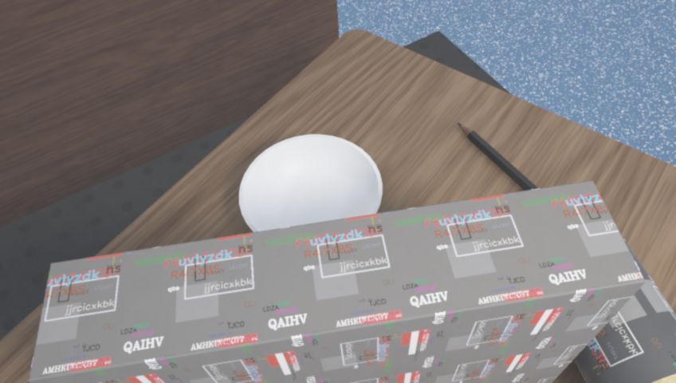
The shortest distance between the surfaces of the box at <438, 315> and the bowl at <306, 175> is 6 cm.
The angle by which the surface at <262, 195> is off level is 46 deg.
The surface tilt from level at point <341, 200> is 0 deg.
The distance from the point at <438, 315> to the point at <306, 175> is 26 cm.
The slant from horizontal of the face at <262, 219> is 48 deg.
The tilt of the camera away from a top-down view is 35 deg.
